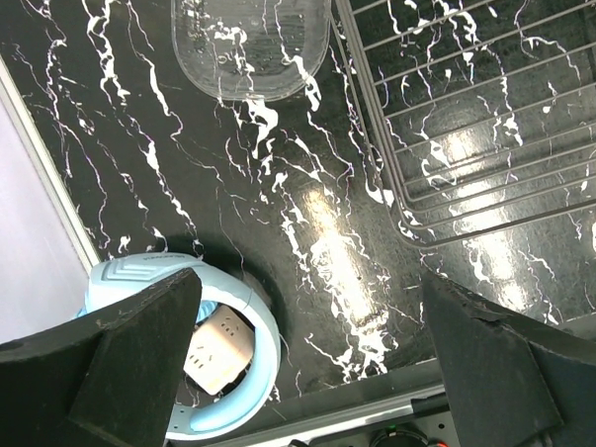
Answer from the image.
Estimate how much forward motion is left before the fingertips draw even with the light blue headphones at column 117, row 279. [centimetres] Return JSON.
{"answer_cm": 9.7}
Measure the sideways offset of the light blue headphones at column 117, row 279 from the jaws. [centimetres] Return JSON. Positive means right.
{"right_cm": -17.3}
